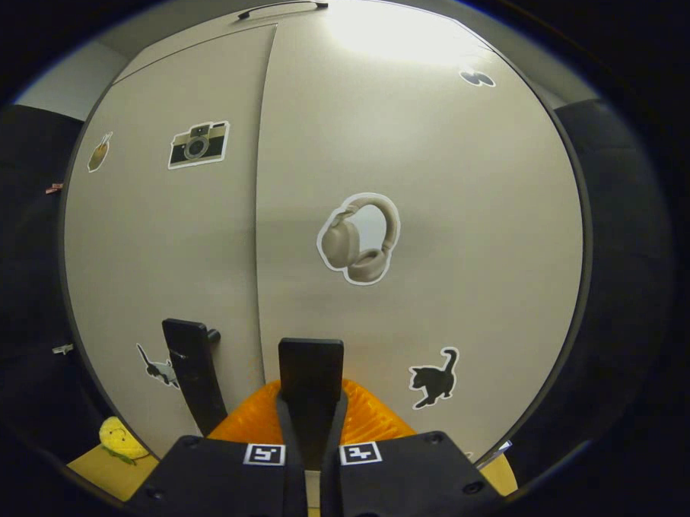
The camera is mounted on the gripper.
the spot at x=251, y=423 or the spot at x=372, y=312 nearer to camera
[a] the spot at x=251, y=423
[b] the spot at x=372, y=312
[a] the spot at x=251, y=423

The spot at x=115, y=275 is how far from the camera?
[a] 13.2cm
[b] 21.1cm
[a] 13.2cm

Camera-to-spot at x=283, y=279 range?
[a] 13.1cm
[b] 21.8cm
[a] 13.1cm

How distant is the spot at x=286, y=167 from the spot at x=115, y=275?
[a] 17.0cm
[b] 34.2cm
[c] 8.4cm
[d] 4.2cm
[a] 17.0cm

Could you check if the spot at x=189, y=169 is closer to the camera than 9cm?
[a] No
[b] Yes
[a] No

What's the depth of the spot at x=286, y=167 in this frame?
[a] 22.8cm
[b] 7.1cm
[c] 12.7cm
[c] 12.7cm

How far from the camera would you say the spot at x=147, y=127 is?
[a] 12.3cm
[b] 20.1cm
[a] 12.3cm

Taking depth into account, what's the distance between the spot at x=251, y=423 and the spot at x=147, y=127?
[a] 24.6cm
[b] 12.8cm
[a] 24.6cm

